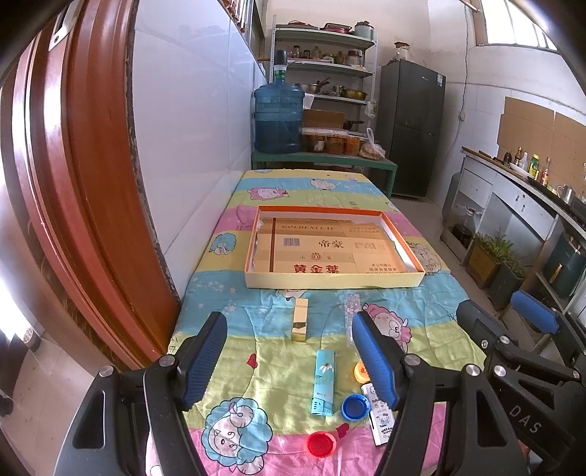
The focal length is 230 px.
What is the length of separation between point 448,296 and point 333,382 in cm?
27.9

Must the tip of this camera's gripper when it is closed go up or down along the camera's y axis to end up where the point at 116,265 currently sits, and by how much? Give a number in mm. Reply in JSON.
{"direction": "up", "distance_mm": 25}

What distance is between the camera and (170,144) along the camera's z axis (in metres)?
0.26

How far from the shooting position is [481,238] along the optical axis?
41.77 inches

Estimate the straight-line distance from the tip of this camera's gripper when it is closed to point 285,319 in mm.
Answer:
176

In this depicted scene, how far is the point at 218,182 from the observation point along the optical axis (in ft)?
1.71

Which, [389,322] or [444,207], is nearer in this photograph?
[389,322]

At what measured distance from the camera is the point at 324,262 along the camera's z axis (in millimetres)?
395

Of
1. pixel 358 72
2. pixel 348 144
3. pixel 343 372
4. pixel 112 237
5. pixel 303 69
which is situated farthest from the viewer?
pixel 303 69

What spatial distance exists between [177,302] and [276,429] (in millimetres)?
232

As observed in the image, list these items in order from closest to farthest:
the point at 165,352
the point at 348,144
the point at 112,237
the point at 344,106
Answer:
the point at 112,237 → the point at 165,352 → the point at 348,144 → the point at 344,106

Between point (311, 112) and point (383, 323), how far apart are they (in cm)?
119.4

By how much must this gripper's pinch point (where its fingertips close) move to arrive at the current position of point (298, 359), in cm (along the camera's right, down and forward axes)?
(1.0, 9.0, 12.0)

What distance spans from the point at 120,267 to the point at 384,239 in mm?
473

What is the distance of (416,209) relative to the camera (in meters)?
1.93

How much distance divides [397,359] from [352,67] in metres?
2.42

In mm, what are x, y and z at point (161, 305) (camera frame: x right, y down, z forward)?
(-175, 67, 264)

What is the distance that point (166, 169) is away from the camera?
10.27 inches

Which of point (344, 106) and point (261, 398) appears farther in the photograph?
point (344, 106)

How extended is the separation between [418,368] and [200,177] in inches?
17.47

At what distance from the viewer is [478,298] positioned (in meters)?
0.99

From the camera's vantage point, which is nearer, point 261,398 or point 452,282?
point 261,398

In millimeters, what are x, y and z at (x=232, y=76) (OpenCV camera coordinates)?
(-179, -559, 521)

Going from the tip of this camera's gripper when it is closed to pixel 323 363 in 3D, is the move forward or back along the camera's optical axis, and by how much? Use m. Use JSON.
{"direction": "forward", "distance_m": 0.107}

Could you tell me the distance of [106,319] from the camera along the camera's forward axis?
202 millimetres

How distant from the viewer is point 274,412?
0.640 ft

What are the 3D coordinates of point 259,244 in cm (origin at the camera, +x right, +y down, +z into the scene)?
(-5.8, -2.2, 42.2)
